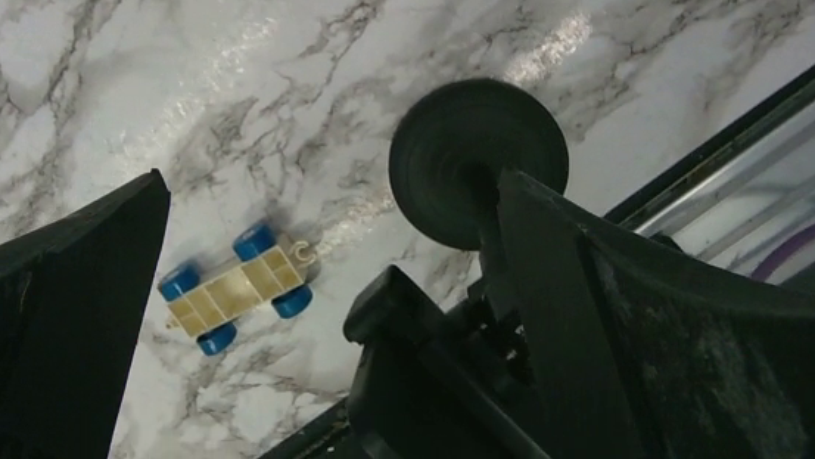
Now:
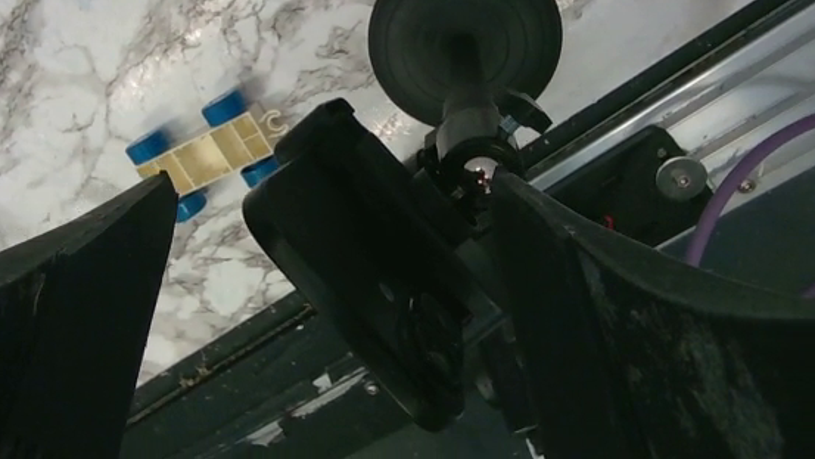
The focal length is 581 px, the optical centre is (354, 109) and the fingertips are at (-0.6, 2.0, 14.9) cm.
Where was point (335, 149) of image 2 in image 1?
[399, 324]
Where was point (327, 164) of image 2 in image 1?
[393, 336]
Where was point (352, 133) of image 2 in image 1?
[411, 304]
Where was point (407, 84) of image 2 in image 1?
[428, 212]
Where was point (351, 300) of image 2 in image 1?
out of view
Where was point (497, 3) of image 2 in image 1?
[508, 133]
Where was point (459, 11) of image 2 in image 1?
[472, 142]
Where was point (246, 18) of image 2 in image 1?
[271, 155]
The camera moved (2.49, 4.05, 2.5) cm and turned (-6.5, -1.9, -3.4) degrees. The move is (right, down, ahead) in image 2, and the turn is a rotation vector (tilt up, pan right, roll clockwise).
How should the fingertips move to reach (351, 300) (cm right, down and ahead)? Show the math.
In image 1: out of view, so can't triangulate
Depth ≈ 13.6 cm
Right of the camera = (x - centre x) * depth / focal length = (351 - 354) * 13.6 / 581 = -0.1 cm
Down from the camera = (y - centre y) * depth / focal length = (300 - 109) * 13.6 / 581 = 4.5 cm
From the fingertips = (right, down, depth) - fingertips = (-0.1, 4.5, 13.6) - (-0.6, 2.0, 14.9) = (0.5, 2.5, -1.3) cm
Would the fingertips close on that exact spot? maybe
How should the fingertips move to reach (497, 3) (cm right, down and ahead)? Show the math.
In image 1: (508, 133)
Lens distortion: small
Corrected for the turn = (508, 133) rotated by (6.5, 1.9, 3.4) degrees = (529, 77)
Disparity in y = 77 - 3 = 74 px
Pixels from centre = 77 - 109 = -32 px
Depth = (focal length * move down - pixels from centre * move ahead) / disparity = (581 * 4.05 - (-32) * 2.5) / 74 = (2353.05 - (-80)) / 74 = 2433.05 / 74 = 32.9 cm
Right of the camera = (x - centre x) * depth / focal length = (497 - 354) * 32.9 / 581 = 8.1 cm
Down from the camera = (y - centre y) * depth / focal length = (3 - 109) * 32.9 / 581 = -6.0 cm
From the fingertips = (right, down, depth) - fingertips = (8.1, -6.0, 32.9) - (-0.6, 2.0, 14.9) = (8.7, -8.0, 18.0) cm
Would the fingertips close on that exact spot? no
